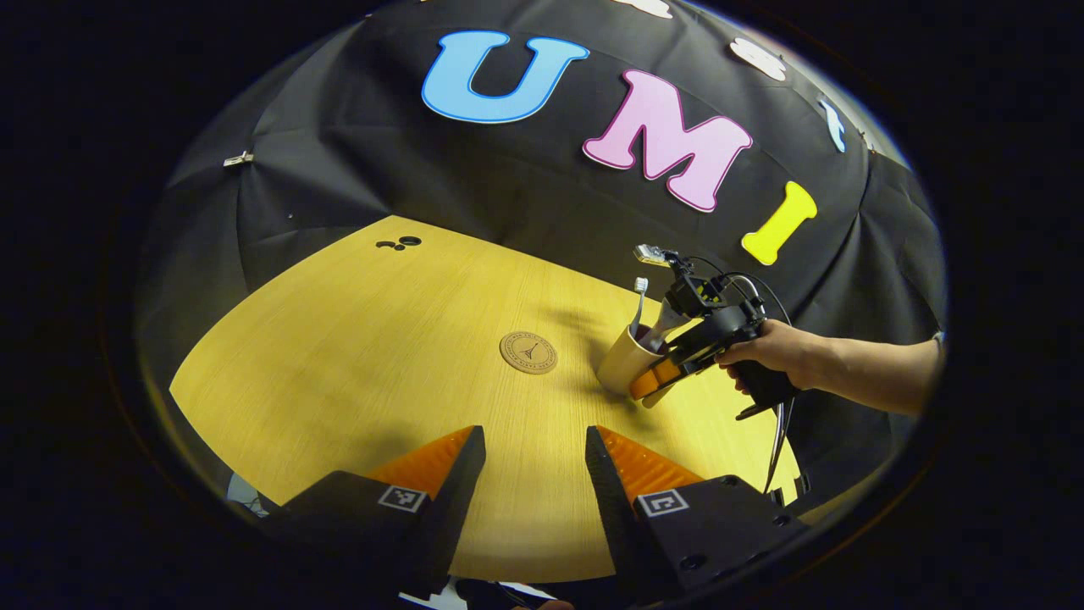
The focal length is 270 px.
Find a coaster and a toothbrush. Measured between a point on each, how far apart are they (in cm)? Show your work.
Coaster: pixel (528, 352), depth: about 39.8 cm
Toothbrush: pixel (633, 329), depth: about 37.4 cm
Difference across the image: about 15.7 cm
Depth difference = 39.8 - 37.4 = 2.4 cm
Distance = sqrt(difference across the image^2 + depth difference^2) = sqrt(15.7^2 + 2.4^2) = 15.9 cm
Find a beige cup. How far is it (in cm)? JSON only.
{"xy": [627, 361], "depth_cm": 35.1}
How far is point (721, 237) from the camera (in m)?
0.573
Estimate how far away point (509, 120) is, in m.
0.425
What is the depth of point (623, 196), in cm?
54.4
